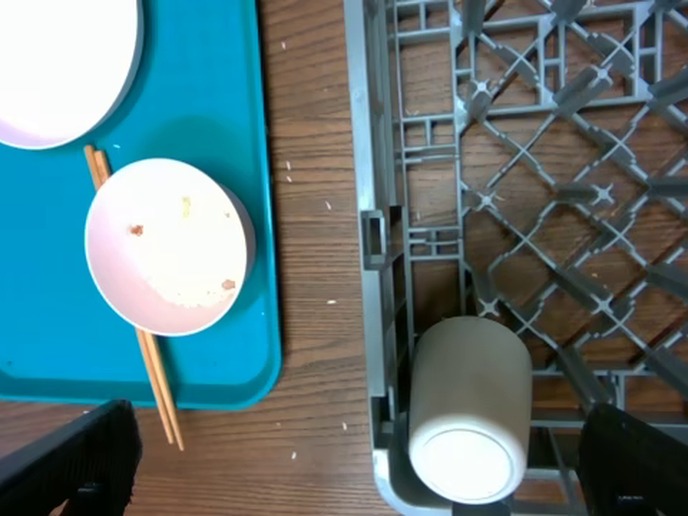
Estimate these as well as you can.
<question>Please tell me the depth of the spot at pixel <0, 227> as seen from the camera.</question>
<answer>40.1 cm</answer>
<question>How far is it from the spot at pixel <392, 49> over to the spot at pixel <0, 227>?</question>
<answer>35.8 cm</answer>
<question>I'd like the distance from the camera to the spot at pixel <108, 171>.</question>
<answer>36.3 cm</answer>
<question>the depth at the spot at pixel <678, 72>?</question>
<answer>26.0 cm</answer>
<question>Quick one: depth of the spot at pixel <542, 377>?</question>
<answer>30.9 cm</answer>
